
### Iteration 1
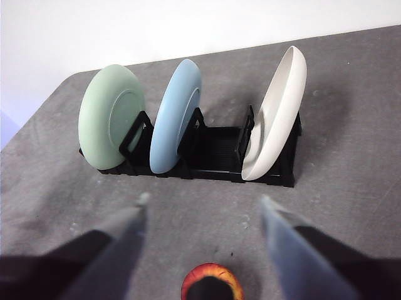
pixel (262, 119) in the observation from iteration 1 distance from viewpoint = 517 mm

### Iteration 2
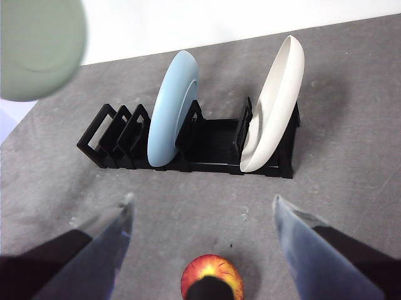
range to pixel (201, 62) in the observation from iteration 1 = 770 mm
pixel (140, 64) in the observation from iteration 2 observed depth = 846 mm

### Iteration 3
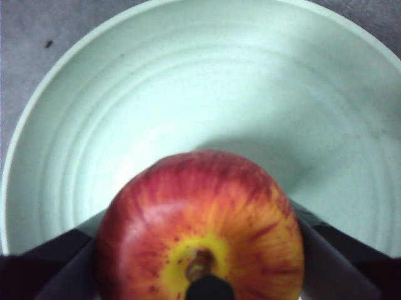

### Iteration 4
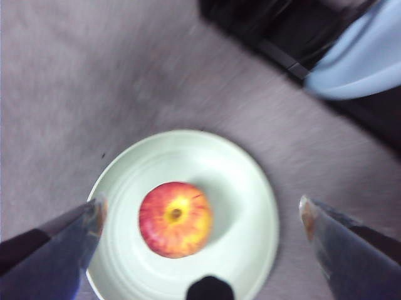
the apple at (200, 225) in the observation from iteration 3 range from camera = 78 mm
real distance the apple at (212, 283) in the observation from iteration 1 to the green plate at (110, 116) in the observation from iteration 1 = 319 mm
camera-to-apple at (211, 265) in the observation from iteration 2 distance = 333 mm
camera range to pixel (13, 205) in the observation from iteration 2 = 637 mm
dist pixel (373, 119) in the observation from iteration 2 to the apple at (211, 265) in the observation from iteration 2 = 338 mm
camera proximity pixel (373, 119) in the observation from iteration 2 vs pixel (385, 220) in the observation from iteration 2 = pixel (385, 220) in the observation from iteration 2
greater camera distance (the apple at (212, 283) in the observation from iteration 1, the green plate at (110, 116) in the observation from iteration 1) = the green plate
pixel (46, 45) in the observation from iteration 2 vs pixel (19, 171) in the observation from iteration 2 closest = pixel (46, 45) in the observation from iteration 2
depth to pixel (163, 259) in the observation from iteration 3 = 77 mm
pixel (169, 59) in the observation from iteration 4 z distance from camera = 375 mm
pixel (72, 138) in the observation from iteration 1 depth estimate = 745 mm
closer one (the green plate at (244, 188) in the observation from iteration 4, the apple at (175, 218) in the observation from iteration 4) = the apple
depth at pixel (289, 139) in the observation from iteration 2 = 426 mm
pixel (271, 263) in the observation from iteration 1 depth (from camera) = 377 mm
